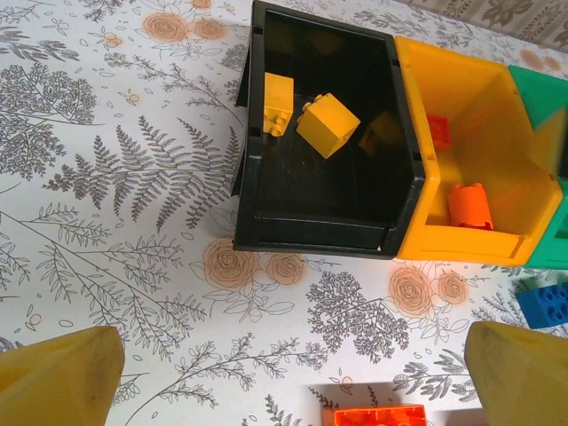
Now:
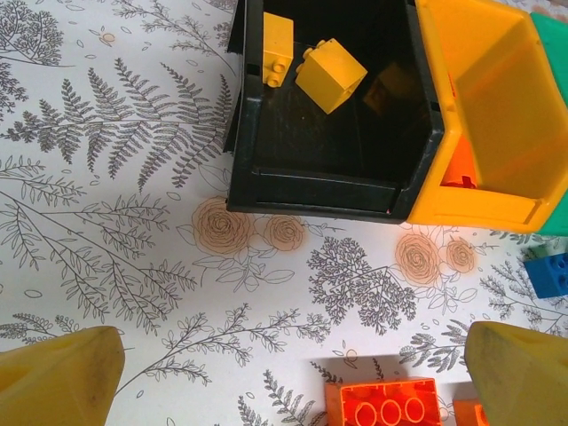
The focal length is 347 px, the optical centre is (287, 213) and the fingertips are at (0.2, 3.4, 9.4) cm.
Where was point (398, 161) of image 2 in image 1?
[387, 203]
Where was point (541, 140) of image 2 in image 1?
[522, 181]
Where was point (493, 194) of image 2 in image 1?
[478, 231]
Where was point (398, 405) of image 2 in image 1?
out of view
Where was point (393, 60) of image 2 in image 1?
[384, 110]
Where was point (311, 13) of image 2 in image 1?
[309, 71]
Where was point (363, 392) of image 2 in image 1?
[358, 417]
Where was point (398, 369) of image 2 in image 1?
[391, 396]
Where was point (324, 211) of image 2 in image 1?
[320, 249]
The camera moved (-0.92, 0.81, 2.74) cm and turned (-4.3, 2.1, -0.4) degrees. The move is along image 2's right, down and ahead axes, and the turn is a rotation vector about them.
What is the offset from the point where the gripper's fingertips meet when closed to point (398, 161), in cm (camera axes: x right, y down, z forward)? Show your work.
Same point in image 1: (387, 203)
Lens distortion: small
Without the rotation = (387, 203) rotated by (4.3, -2.1, 0.4) degrees = (374, 178)
Shift in x = 374 - 398 = -24 px
Pixels from centre = 374 - 287 = 87 px
Depth = (focal length * move right - pixels from centre * move ahead) / shift = (347 * (-0.92) - 87 * 2.74) / (-24) = (-319.24 - 238.38) / (-24) = -557.62 / (-24) = 23.2 cm
Right of the camera = (x - centre x) * depth / focal length = (398 - 287) * 23.2 / 347 = 7.4 cm
Down from the camera = (y - centre y) * depth / focal length = (161 - 213) * 23.2 / 347 = -3.5 cm
Offset = (right, down, depth) - fingertips = (7.4, -3.5, 23.2) - (0.2, 3.4, 9.4) = (7.2, -6.9, 13.8) cm
Between the fingers? no
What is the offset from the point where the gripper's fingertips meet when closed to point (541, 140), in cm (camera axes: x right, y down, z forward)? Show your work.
Same point in image 1: (522, 181)
Lens distortion: small
Without the rotation = (522, 181) rotated by (4.3, -2.1, 0.4) degrees = (506, 157)
Shift in x = 506 - 541 = -35 px
Pixels from centre = 506 - 287 = 219 px
Depth = (focal length * move right - pixels from centre * move ahead) / shift = (347 * (-0.92) - 219 * 2.74) / (-35) = (-319.24 - 600.06) / (-35) = -919.3 / (-35) = 26.3 cm
Right of the camera ~ 19.6 cm
Down from the camera ~ -5.6 cm
Offset = (right, down, depth) - fingertips = (19.6, -5.6, 26.3) - (0.2, 3.4, 9.4) = (19.4, -9.0, 16.9) cm
Between the fingers? no
